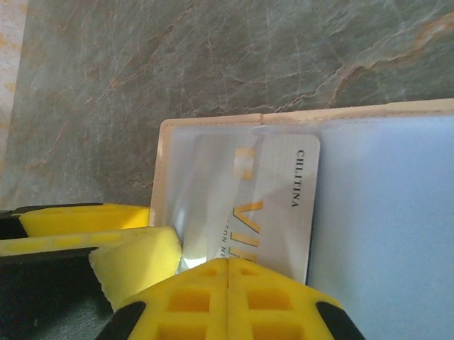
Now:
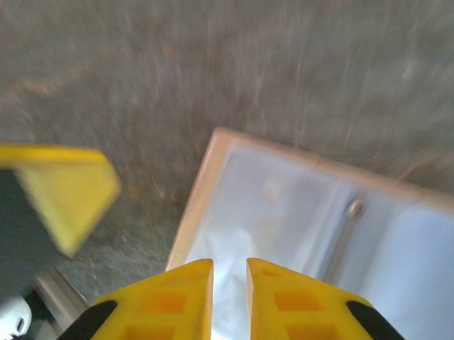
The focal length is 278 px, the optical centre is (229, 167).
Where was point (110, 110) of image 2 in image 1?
[83, 155]
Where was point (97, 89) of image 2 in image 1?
[72, 140]
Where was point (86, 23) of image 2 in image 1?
[59, 88]
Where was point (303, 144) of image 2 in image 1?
[229, 114]
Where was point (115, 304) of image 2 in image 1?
on the gripper
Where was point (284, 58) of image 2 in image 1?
[196, 41]
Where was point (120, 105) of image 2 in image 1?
[89, 147]
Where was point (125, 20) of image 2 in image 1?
[82, 72]
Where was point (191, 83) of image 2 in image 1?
[133, 101]
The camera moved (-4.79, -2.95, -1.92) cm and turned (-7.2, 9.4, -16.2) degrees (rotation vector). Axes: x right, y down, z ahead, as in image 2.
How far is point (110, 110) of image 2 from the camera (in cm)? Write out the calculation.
Same point in image 1: (83, 155)
Lens distortion: small
With the camera's turn undone = (83, 155) rotated by (7.2, -9.4, 16.2) degrees = (31, 64)
Shift in x = 31 − 110 = -79 px
Pixels from centre = 31 − 229 = -198 px
Depth = (focal length × move right − pixels from centre × move ahead) ÷ shift = (278 × (-4.79) − (-198) × (-1.92)) ÷ (-79) = (-1331.62 − 380.16) ÷ (-79) = -1711.78 ÷ (-79) = 21.7 cm
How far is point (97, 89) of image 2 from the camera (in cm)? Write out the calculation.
Same point in image 1: (72, 140)
Lens distortion: small
With the camera's turn undone = (72, 140) rotated by (7.2, -9.4, 16.2) degrees = (21, 42)
Shift in x = 21 − 97 = -76 px
Pixels from centre = 21 − 229 = -208 px
Depth = (focal length × move right − pixels from centre × move ahead) ÷ shift = (278 × (-4.79) − (-208) × (-1.92)) ÷ (-76) = (-1331.62 − 399.36) ÷ (-76) = -1730.98 ÷ (-76) = 22.8 cm
